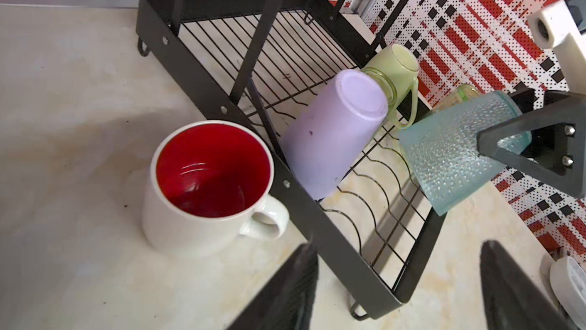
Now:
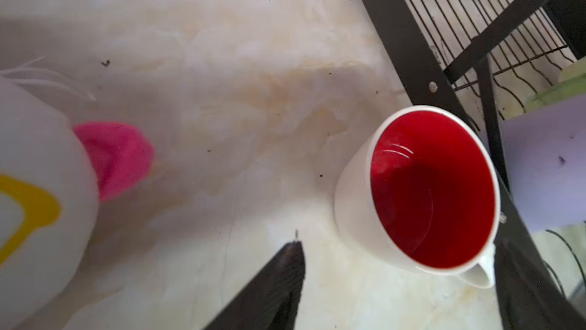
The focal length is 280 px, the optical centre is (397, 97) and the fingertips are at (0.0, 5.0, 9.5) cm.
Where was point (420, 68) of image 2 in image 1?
[212, 99]
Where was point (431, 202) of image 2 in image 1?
[240, 192]
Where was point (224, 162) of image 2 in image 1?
out of view
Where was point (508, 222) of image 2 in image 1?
[290, 186]
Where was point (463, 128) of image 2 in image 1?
[237, 128]
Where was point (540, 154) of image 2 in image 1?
[301, 133]
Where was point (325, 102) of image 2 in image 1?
[123, 147]
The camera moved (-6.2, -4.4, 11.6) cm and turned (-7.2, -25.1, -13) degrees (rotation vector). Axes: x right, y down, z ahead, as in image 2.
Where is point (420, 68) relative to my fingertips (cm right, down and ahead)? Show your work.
Match in image 1: (212, 99)
Lens distortion: small
Corrected for the turn = (212, 99) rotated by (7.2, 25.1, 13) degrees = (361, 43)
Parallax in x = 361 − 420 = -59 px
Pixels from centre = 361 − 397 = -36 px
Depth = (focal length × move right − pixels from centre × move ahead) / parallax = (280 × (-6.2) − (-36) × 11.6) / (-59) = (-1736 − (-417.6)) / (-59) = -1318.4 / (-59) = 22.3 cm
Right of the camera = (x − centre x) × depth / focal length = (420 − 397) × 22.3 / 280 = 1.8 cm
Down from the camera = (y − centre y) × depth / focal length = (68 − 97) × 22.3 / 280 = -2.3 cm
From the fingertips = (right, down, depth) − fingertips = (1.8, -2.3, 22.3) − (0.0, 5.0, 9.5) = (1.8, -7.3, 12.8) cm
Would closing now pinch that exact spot? no
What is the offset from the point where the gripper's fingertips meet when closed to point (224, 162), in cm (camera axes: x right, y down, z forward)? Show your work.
Match in image 1: out of view, so can't triangulate
Estimated depth ≈ 18.8 cm
Right of the camera ≈ -11.7 cm
Down from the camera ≈ 4.1 cm
From the fingertips = (right, down, depth) − fingertips = (-11.7, 4.1, 18.8) − (0.0, 5.0, 9.5) = (-11.7, -0.9, 9.3) cm
Would closing now pinch that exact spot? no
